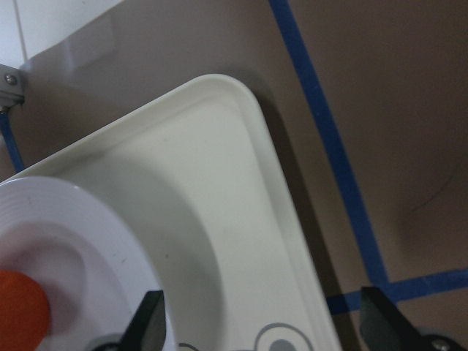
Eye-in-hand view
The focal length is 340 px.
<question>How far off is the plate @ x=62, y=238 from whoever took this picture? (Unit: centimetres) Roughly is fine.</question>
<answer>Along the camera's viewing axis, the plate @ x=62, y=238 is 24 centimetres out.</answer>
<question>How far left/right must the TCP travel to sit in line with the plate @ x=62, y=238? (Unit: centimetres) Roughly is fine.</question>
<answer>The lateral offset of the plate @ x=62, y=238 from the gripper fingertips is 14 centimetres left.</answer>
